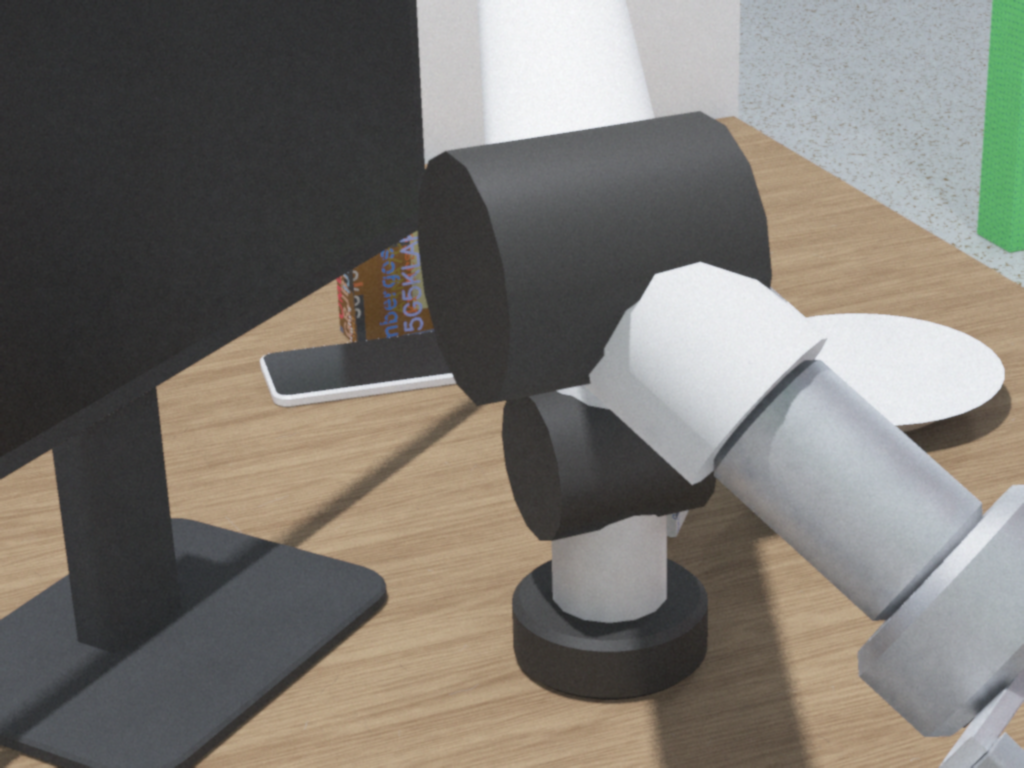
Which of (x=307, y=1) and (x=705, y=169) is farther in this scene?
(x=307, y=1)

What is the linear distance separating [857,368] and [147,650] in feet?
1.776

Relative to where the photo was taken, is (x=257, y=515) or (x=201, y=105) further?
(x=257, y=515)

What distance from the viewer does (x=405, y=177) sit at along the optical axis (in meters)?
1.240

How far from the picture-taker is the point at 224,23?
1.063 m

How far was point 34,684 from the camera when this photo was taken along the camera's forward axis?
1074 millimetres

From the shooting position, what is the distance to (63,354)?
100.3cm

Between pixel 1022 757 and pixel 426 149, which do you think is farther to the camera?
pixel 426 149

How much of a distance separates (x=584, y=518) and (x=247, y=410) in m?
0.421

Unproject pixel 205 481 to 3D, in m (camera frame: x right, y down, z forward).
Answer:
(-0.188, 0.060, 1.295)

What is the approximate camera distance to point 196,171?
106.6 centimetres

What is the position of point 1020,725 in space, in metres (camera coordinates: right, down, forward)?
(0.249, 0.167, 1.032)

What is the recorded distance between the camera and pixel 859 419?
609 mm

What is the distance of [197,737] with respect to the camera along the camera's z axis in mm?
1026

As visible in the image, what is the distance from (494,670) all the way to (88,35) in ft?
1.244

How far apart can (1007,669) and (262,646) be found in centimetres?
59.0

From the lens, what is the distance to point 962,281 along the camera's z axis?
1550 mm

